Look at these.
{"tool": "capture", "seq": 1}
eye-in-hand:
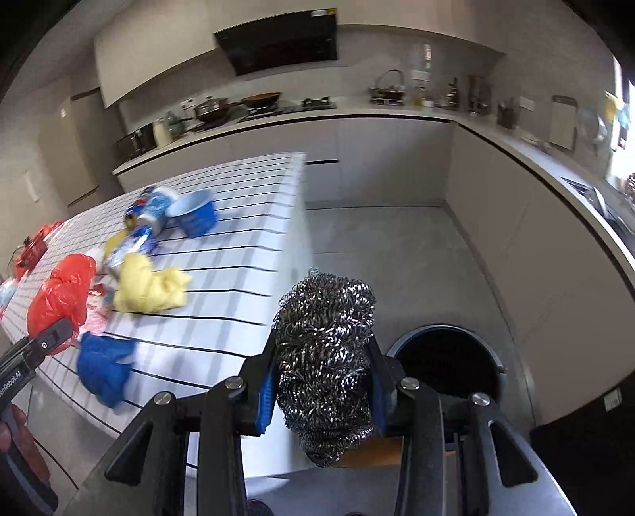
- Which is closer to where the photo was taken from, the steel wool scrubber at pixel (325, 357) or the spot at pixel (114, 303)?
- The steel wool scrubber at pixel (325, 357) sits closer.
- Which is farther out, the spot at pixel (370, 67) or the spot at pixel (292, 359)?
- The spot at pixel (370, 67) is further.
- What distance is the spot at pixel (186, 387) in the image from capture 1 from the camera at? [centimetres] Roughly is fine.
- Estimated at 19 centimeters.
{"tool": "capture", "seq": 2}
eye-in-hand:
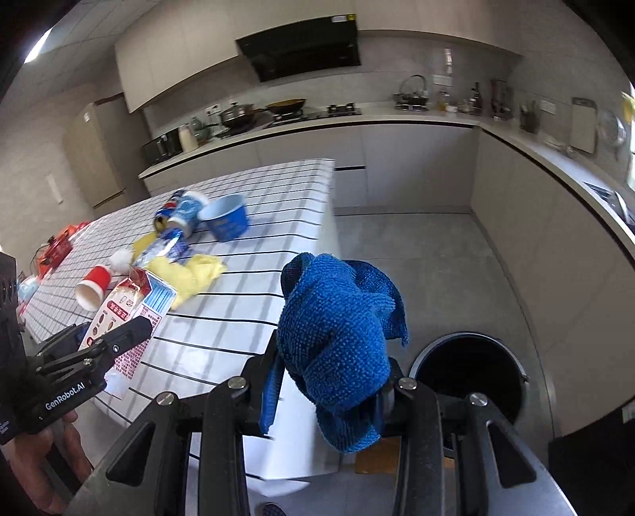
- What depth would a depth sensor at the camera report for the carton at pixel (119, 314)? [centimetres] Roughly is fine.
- That's 14 centimeters.
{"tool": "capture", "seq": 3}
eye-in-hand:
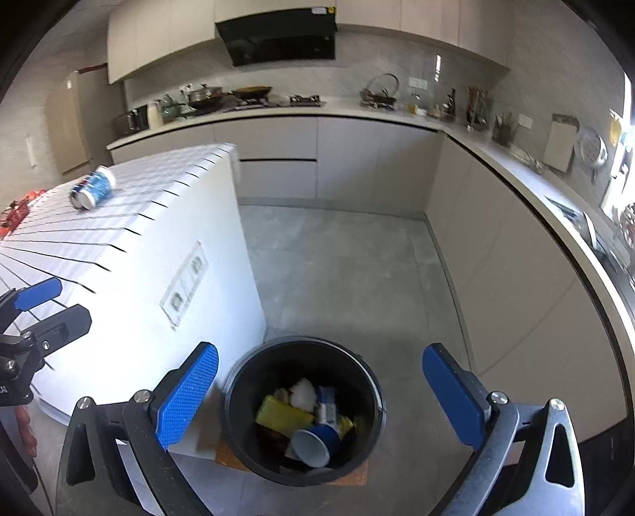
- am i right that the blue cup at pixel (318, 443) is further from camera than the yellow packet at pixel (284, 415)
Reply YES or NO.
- NO
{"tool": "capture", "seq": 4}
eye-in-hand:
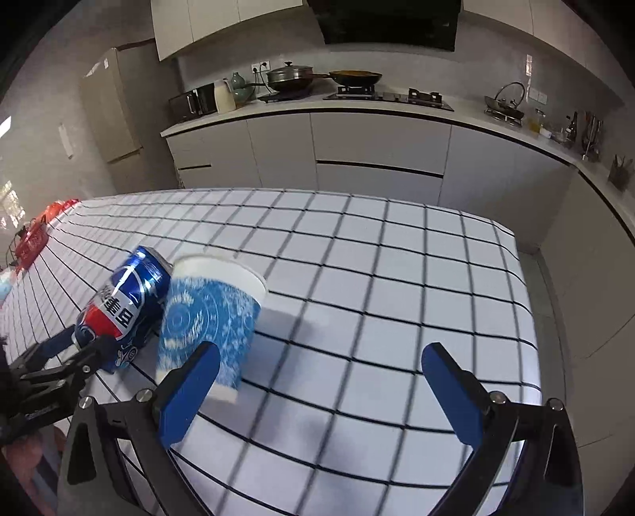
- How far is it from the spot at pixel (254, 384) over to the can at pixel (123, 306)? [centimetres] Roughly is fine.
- Best guess: 12 centimeters.
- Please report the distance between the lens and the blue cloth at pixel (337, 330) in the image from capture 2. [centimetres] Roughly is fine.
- 8 centimeters or so.
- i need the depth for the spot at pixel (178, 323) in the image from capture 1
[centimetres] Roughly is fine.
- Somewhere near 24 centimeters.
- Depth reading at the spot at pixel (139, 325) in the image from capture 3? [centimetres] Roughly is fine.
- It's roughly 32 centimeters from the lens.
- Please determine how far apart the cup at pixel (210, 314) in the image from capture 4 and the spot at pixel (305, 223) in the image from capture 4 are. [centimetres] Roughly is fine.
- Roughly 16 centimeters in a straight line.
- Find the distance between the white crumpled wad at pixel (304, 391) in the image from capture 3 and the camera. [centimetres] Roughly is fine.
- 44 centimeters.
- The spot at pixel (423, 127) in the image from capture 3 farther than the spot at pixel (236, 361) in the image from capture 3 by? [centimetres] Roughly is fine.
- Roughly 51 centimeters farther from the camera.
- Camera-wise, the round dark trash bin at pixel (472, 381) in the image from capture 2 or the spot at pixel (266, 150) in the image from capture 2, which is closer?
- Looks like the round dark trash bin at pixel (472, 381) in the image from capture 2.
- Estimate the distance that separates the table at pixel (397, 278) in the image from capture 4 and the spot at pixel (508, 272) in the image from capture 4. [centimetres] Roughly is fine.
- I'd say 13 centimeters.
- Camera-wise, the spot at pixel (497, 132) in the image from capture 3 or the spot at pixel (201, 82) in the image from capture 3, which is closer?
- Looks like the spot at pixel (497, 132) in the image from capture 3.
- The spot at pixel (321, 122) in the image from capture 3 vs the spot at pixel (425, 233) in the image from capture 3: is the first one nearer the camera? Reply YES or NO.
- YES
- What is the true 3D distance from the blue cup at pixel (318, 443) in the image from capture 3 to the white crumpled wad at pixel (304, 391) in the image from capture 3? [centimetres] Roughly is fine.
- Around 11 centimeters.
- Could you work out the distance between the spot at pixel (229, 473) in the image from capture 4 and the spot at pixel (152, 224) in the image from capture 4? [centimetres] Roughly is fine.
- Close to 35 centimeters.
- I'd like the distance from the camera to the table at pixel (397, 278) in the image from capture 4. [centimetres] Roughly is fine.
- The camera is 20 centimeters from the table at pixel (397, 278) in the image from capture 4.
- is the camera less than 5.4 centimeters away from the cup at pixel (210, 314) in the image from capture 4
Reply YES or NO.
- NO
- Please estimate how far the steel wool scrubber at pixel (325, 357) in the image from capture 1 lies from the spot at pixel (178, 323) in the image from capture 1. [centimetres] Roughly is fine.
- Just about 22 centimeters.
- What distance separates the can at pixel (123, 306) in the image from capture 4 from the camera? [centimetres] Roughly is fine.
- Close to 14 centimeters.
